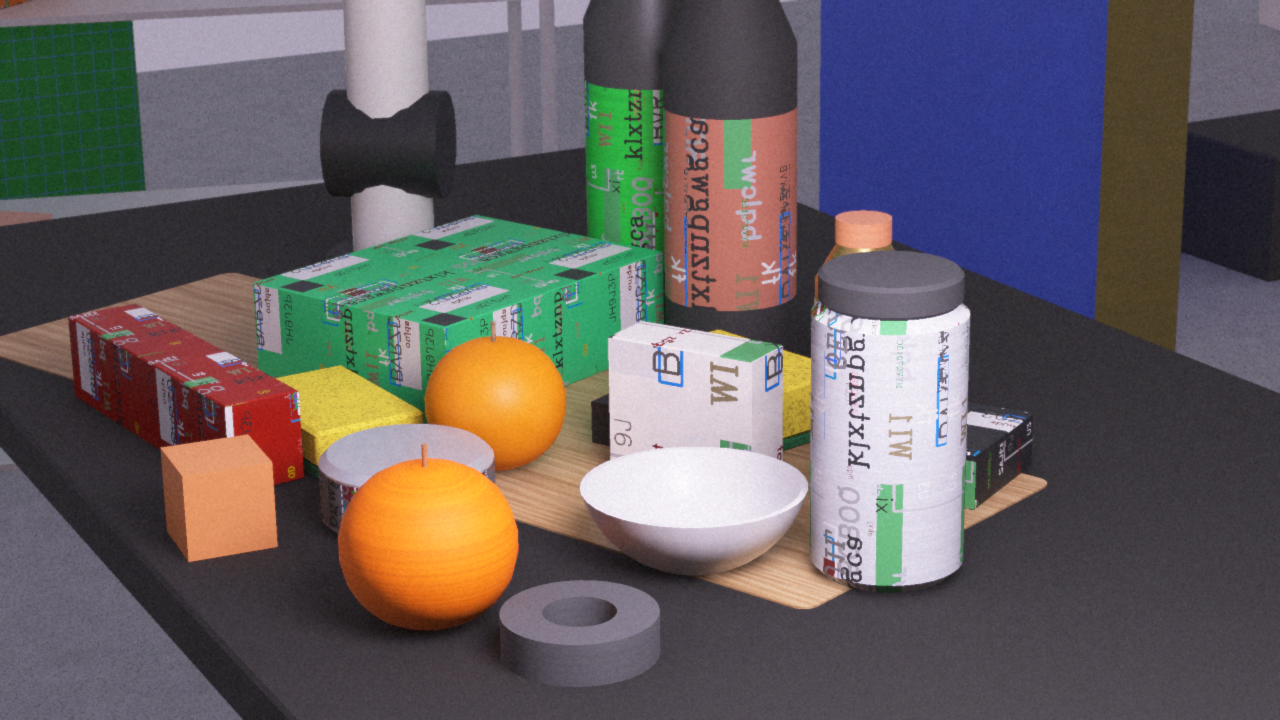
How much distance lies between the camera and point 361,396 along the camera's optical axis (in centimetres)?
131.1

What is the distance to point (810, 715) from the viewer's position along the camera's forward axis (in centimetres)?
100.2

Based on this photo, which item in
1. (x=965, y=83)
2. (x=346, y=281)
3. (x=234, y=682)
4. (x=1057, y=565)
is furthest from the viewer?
(x=965, y=83)

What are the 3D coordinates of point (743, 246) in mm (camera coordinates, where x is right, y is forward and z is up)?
(58, 1392, 64)

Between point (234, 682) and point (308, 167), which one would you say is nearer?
point (234, 682)

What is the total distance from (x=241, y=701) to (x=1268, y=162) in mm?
3173

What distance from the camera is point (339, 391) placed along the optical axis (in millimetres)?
1319

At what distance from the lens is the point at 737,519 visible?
1.18m

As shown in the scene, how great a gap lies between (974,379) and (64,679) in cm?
151.9

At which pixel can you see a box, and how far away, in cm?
[454, 302], 135.6 cm

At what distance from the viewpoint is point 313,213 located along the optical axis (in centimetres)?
178.9

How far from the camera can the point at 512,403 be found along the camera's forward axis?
1.24m

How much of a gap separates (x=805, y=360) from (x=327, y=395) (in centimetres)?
25.5

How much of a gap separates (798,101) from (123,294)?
153.96 inches

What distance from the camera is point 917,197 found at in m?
4.16

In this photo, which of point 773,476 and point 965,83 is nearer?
point 773,476

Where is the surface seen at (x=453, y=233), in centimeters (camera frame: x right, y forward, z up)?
(-11.2, 149.6, 7.6)

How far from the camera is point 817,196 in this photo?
15.114 ft
